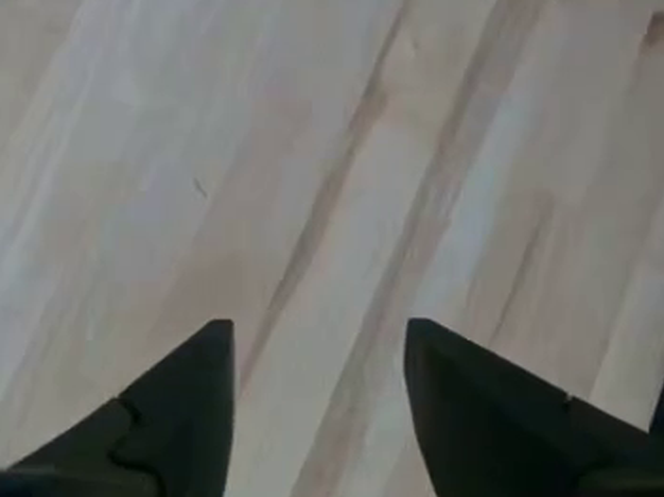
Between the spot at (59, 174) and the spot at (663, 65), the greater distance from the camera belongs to the spot at (663, 65).
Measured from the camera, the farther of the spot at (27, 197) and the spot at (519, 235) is the spot at (519, 235).
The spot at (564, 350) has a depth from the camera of 35 cm.
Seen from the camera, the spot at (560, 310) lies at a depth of 35 cm.
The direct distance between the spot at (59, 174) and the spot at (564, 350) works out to 28 cm.
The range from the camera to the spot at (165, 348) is 28 cm.
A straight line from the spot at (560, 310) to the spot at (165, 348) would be 21 cm long.
